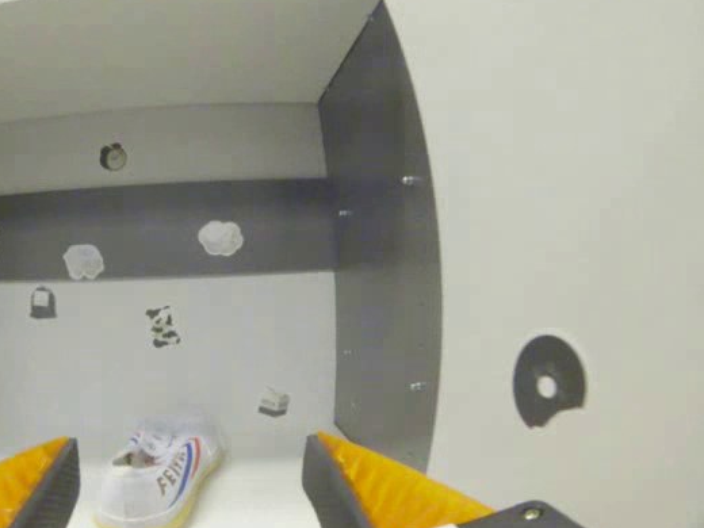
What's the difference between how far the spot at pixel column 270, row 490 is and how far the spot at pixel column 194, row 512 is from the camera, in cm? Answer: 5.5
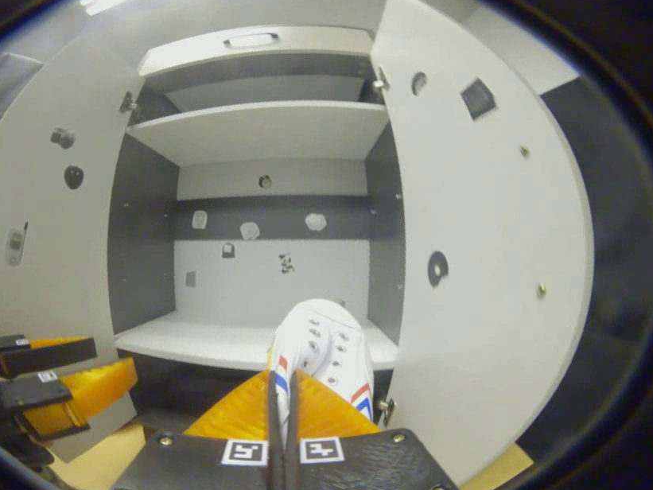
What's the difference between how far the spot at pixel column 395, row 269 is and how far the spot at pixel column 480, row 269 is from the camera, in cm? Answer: 24.5
